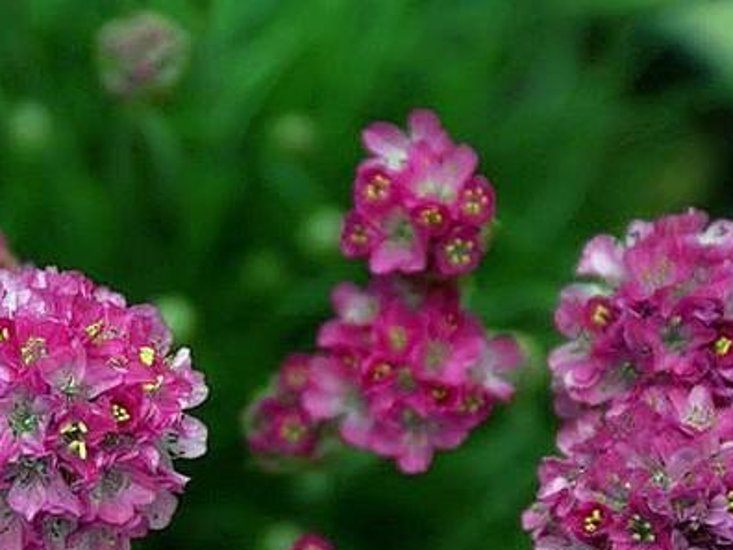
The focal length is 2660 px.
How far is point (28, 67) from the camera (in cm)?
28.1
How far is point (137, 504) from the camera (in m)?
0.196
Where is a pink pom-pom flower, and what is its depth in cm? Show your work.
Position in the image: (417, 202)
Endpoints: (409, 113), (424, 271)
Apparent span = √((424 − 409)² + (271 − 113)²) = 159 px
Real span ≈ 1.3 cm
Distance = focal length × real span / apparent span = 2660 × 1.3 / 159 = 21.7 cm
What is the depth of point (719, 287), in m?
0.208
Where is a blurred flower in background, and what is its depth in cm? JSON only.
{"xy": [141, 54], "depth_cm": 25.1}
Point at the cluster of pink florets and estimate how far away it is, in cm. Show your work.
Position in the image: (398, 319)
Endpoints: (361, 445), (443, 130)
Apparent span = √((443 − 361)² + (445 − 130)²) = 325 px
Real span ≈ 2.7 cm
Distance = focal length × real span / apparent span = 2660 × 2.7 / 325 = 22.1 cm
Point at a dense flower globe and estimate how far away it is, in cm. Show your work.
Position in the image: (406, 371)
Endpoints: (311, 363), (508, 378)
Apparent span = √((508 − 311)² + (378 − 363)²) = 198 px
Real span ≈ 1.6 cm
Distance = focal length × real span / apparent span = 2660 × 1.6 / 198 = 21.5 cm
